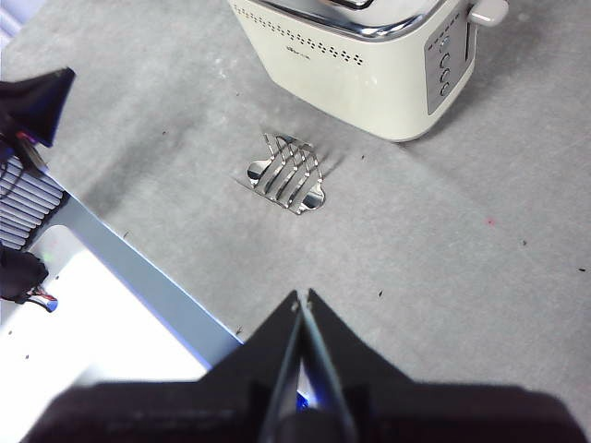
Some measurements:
Q: move needed by the fingertips to reach the toaster near 382,65, gripper frame
(Unit: centimeters) No need to be exact. Return JSON. Positive means right and up and forward.
A: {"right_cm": 7, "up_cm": 7, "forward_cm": 28}
